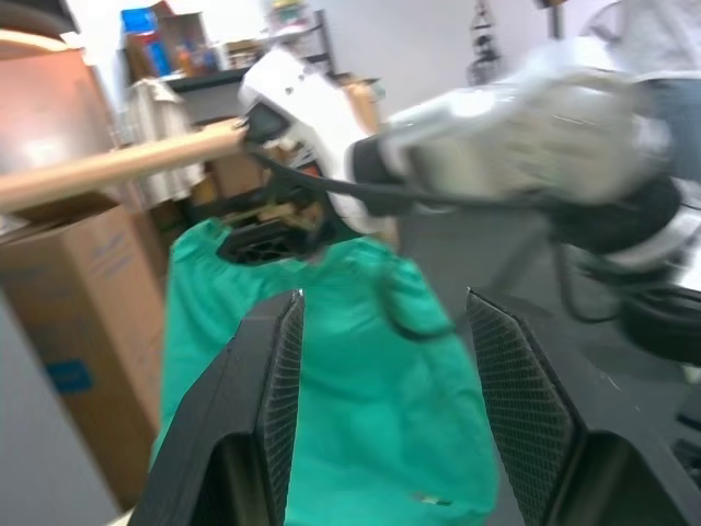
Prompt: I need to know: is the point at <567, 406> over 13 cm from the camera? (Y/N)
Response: N

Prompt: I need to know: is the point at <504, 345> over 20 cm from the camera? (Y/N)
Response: N

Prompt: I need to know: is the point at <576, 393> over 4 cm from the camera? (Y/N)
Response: Y

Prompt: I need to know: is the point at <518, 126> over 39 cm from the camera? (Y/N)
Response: N

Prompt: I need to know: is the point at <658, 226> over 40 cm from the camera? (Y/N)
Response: N

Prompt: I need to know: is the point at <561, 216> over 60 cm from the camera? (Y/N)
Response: N

